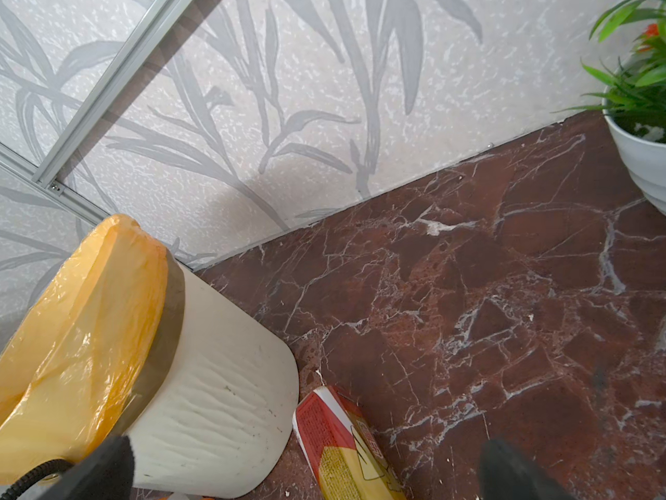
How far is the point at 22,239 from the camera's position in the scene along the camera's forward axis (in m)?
0.69

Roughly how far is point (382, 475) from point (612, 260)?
0.914ft

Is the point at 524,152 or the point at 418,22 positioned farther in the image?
the point at 524,152

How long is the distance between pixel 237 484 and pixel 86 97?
57.7cm

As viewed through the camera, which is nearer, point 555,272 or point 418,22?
point 555,272

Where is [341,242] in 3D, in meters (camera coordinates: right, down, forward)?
(0.010, -0.011, 0.599)

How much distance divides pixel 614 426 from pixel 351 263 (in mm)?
344

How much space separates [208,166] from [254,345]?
14.35 inches

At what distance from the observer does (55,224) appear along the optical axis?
29.49 inches

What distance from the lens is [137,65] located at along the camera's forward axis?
461mm

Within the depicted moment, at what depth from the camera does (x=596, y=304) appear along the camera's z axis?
0.34m

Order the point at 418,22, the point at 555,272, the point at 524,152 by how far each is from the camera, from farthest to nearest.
the point at 524,152, the point at 418,22, the point at 555,272

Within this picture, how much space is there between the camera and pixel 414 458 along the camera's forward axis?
35.8 centimetres

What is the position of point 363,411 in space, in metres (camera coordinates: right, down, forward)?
(0.034, 0.176, 0.414)

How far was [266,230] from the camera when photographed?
76.4 centimetres

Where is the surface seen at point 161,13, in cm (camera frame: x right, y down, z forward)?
(-21.2, -27.3, 41.4)

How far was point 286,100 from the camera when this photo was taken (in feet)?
1.72

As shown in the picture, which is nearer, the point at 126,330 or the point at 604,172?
the point at 126,330

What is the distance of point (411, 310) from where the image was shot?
44.8cm

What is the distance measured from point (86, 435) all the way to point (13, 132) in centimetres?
67.6

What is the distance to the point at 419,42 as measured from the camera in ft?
1.45

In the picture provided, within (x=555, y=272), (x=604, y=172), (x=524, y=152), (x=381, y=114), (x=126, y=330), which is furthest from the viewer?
(x=381, y=114)

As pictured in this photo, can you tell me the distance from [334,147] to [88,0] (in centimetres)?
39.0
